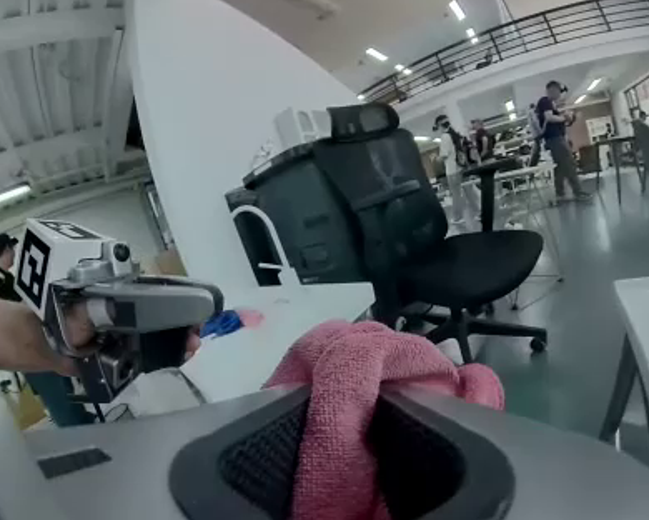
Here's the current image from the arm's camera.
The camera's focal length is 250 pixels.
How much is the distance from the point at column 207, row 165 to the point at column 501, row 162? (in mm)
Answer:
Around 1206 millimetres, point to point.
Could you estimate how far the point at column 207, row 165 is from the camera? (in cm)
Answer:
It's 108 centimetres away.
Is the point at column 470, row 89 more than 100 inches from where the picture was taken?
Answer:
yes
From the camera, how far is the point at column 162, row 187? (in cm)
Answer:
98 centimetres, roughly.
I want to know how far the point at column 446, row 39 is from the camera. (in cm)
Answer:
Around 401 centimetres.
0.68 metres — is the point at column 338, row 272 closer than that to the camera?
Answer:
no
